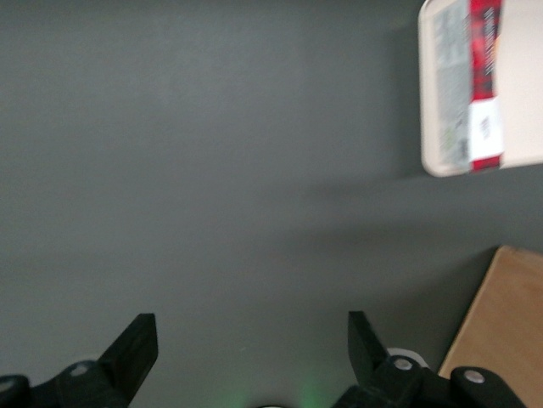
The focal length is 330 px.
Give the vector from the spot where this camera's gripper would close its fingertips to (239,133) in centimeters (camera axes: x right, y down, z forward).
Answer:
(-4.2, -17.1, 35.5)

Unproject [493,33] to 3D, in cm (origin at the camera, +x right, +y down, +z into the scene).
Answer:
(26.8, -21.3, 40.0)

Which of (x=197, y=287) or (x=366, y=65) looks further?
(x=197, y=287)

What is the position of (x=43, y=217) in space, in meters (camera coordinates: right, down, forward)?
(-0.396, 0.015, 0.562)

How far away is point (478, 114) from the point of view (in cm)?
42.6

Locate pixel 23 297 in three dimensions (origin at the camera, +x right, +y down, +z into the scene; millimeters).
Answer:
(-464, 164, 606)

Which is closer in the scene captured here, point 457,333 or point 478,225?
point 478,225

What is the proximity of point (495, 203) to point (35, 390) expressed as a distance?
628 mm

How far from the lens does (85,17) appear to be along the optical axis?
474mm

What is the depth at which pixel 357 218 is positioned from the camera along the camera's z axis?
554 mm

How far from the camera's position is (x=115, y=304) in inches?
23.94

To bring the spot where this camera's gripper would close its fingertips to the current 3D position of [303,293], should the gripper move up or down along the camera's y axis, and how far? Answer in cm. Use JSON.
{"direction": "down", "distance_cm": 10.1}

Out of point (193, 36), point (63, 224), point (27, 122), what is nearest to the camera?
point (193, 36)

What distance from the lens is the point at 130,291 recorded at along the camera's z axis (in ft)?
1.97

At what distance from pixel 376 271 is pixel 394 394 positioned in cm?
51.9

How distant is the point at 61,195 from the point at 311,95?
445mm

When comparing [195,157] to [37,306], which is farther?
[37,306]

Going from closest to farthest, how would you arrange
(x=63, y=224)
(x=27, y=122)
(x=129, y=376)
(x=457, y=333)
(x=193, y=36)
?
1. (x=129, y=376)
2. (x=193, y=36)
3. (x=27, y=122)
4. (x=63, y=224)
5. (x=457, y=333)

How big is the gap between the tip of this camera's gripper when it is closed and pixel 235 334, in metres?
0.50

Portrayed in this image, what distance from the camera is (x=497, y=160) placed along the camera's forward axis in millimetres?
449

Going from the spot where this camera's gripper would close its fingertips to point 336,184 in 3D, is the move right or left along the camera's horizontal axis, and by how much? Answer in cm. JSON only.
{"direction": "right", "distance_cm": 11.4}

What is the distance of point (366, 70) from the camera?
48.7cm

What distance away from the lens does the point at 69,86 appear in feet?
1.64

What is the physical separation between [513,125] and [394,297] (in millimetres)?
339

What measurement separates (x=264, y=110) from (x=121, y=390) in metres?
0.45

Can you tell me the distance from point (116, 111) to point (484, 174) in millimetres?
596

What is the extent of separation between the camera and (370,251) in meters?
0.57
